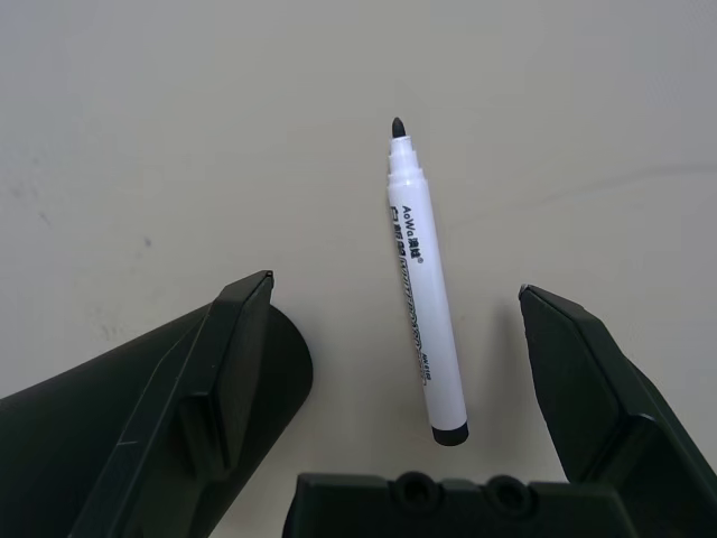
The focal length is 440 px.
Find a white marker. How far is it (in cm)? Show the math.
Location: (426, 326)
Endpoints: (395, 118), (451, 445)
Apparent size = √((451 - 395)² + (445 - 118)²) = 332 px
Physical size ≈ 12.2 cm
Distance from the camera = focal length · physical size / apparent size = 440 · 12.2 / 332 = 16.2 cm
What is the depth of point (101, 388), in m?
0.12
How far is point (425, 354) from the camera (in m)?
0.16
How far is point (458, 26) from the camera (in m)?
0.14
